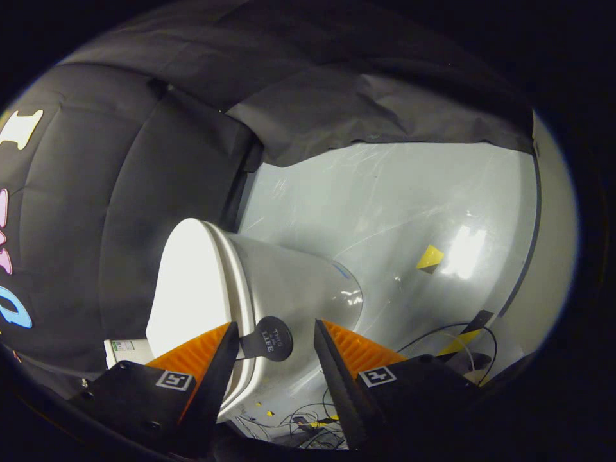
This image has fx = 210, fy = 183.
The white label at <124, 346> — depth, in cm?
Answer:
It's roughly 30.7 cm from the lens.
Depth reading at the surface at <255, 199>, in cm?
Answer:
Depth: 94.1 cm.
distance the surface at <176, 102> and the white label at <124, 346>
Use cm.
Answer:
It comes to 89.2 cm.
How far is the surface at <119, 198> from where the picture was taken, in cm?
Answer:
It's about 44.8 cm away.
